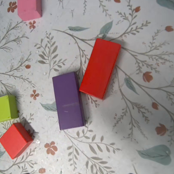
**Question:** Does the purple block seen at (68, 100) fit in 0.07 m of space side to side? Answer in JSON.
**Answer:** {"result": true}

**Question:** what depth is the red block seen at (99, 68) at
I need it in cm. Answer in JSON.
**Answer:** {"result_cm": 16}

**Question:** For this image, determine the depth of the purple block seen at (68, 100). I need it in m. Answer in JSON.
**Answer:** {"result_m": 0.17}

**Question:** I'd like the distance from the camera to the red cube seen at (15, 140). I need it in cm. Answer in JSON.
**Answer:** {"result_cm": 18}

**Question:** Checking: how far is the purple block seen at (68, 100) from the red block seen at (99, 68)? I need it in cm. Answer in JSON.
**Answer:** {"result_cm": 5}

